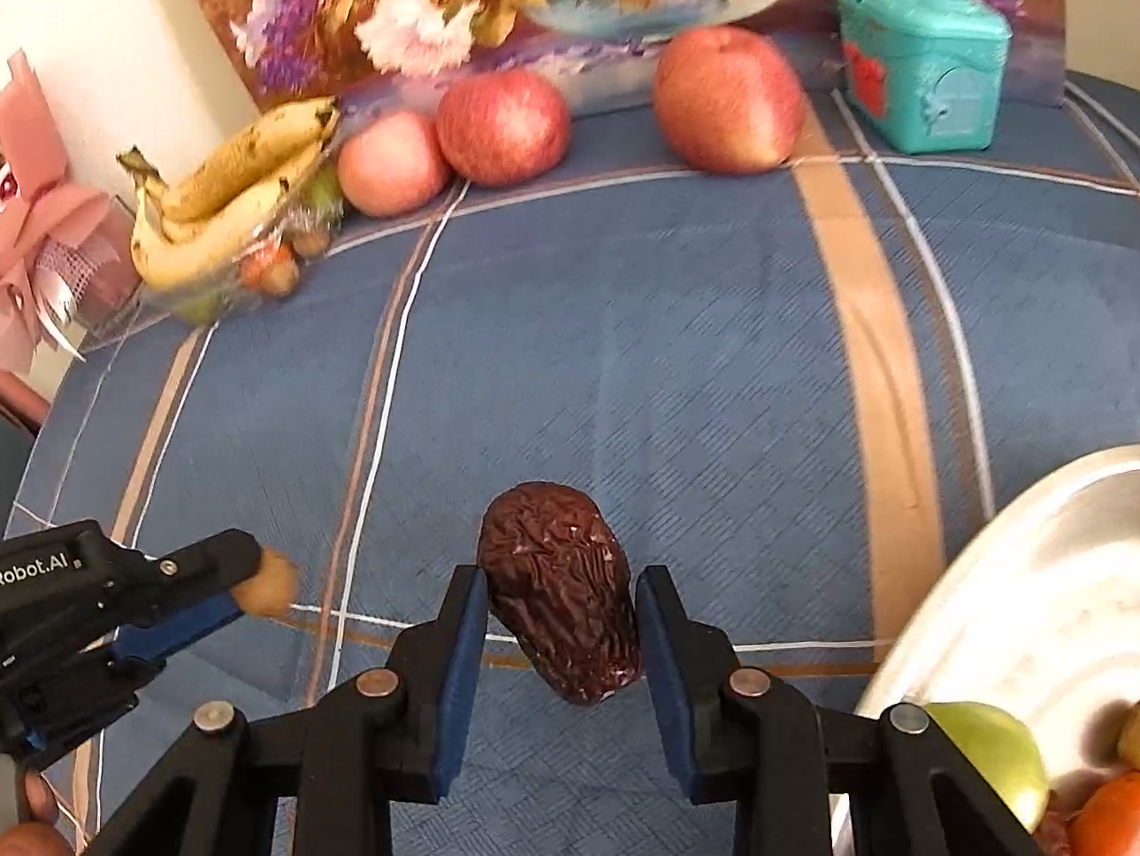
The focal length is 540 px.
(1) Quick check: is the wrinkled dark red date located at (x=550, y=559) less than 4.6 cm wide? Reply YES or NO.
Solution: YES
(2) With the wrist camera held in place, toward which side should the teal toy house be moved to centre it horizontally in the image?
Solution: left
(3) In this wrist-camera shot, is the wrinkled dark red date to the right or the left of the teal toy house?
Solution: left
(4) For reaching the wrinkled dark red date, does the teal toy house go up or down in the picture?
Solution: down
